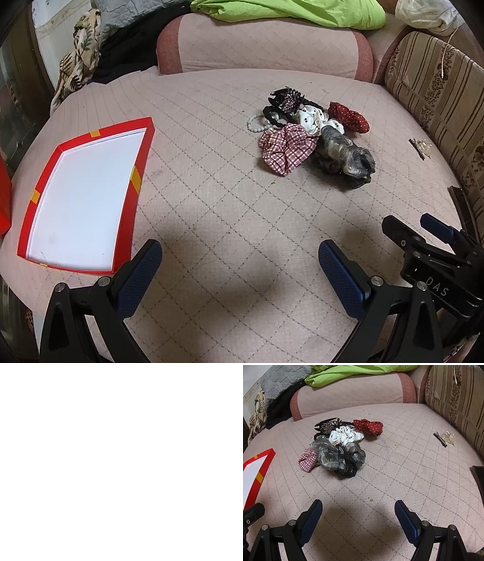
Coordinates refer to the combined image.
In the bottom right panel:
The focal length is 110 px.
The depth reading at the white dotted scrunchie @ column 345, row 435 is 271 mm.
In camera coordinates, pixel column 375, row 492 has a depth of 179 mm.
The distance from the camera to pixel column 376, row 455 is 243 mm.
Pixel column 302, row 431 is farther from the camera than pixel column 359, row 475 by 180 mm.
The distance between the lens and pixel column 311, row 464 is 215 mm.
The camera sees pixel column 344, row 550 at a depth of 116 mm.
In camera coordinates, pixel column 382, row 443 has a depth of 268 mm.
